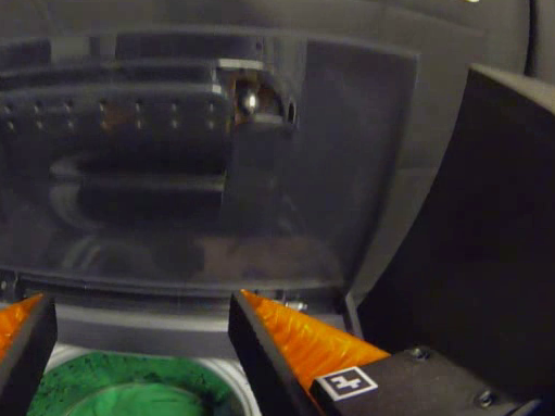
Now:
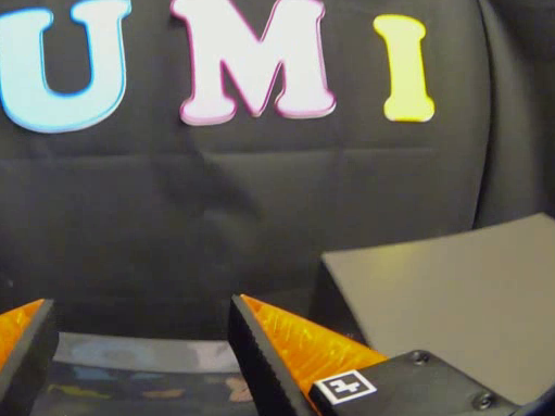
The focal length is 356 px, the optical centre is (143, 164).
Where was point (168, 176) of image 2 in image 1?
[176, 10]
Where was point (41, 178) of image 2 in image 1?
[5, 19]
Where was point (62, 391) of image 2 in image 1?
hidden
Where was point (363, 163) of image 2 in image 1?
[409, 29]
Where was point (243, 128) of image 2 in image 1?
out of view
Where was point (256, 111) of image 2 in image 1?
out of view
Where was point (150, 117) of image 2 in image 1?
out of view
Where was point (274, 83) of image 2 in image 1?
out of view
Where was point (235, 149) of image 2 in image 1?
out of view
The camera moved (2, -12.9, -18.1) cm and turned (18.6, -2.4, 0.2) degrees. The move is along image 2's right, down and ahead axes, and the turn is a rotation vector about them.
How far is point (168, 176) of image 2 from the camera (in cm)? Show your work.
In image 1: (176, 10)
Lens distortion: too large to triangulate
Estimated depth: about 74.9 cm
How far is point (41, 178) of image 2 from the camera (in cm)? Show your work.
In image 1: (5, 19)
Lens distortion: too large to triangulate
Estimated depth: about 75.4 cm
